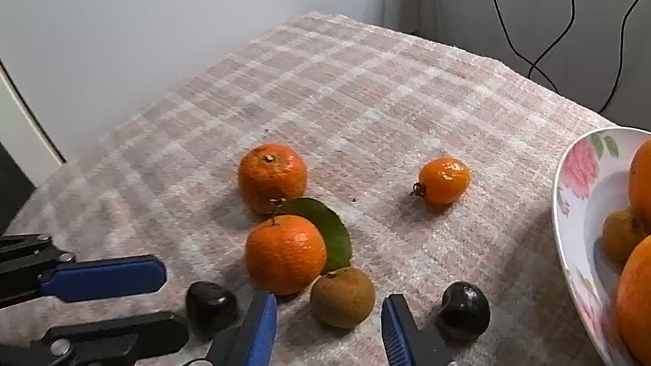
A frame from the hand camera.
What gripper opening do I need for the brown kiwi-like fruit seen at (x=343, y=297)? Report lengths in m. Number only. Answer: 0.027
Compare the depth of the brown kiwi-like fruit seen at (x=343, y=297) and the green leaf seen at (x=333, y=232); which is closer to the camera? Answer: brown kiwi-like fruit
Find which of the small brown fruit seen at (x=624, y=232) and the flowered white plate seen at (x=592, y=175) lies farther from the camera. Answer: flowered white plate
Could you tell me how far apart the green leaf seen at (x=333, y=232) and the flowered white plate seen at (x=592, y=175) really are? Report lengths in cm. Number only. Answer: 14.7
